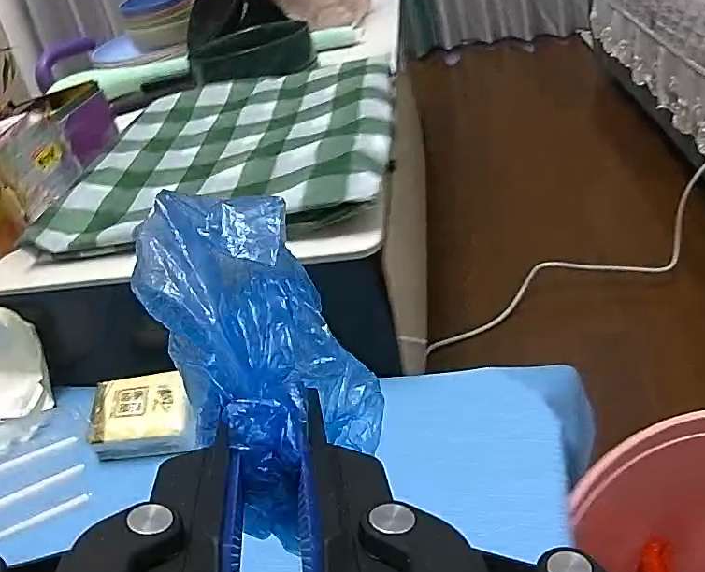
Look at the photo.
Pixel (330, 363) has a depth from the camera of 0.13 metres.
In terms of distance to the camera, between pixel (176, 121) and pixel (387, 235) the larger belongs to pixel (176, 121).
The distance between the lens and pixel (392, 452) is 0.32 metres.
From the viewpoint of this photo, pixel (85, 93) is 0.50 metres away.
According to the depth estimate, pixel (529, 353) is 0.76 metres from the camera.
